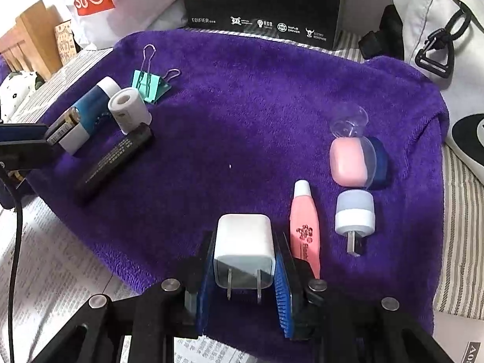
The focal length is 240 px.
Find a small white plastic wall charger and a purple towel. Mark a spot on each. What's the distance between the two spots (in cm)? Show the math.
Small white plastic wall charger: pixel (244, 262), depth: about 10.0 cm
Purple towel: pixel (240, 127), depth: about 18.1 cm
Offset in the image plane: about 7.5 cm
Depth offset = 18.1 - 10.0 = 8.1 cm
Distance = sqrt(offset in the image plane^2 + depth offset^2) = sqrt(7.5^2 + 8.1^2) = 11.0 cm
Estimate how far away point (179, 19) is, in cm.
29.5
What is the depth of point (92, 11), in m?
0.224
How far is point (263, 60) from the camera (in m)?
0.201
